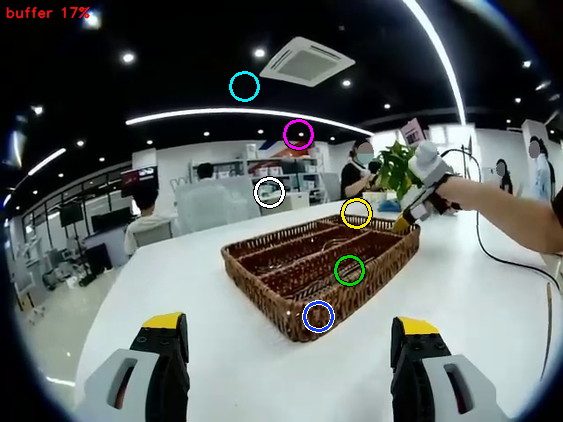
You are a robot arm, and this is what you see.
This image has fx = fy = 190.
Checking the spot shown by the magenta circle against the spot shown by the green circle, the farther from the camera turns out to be the spot shown by the magenta circle.
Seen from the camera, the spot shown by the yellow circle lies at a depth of 0.80 meters.
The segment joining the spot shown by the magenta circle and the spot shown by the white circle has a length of 3.05 meters.
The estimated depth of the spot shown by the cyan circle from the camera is 2.44 meters.
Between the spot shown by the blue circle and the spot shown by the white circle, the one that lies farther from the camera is the spot shown by the white circle.
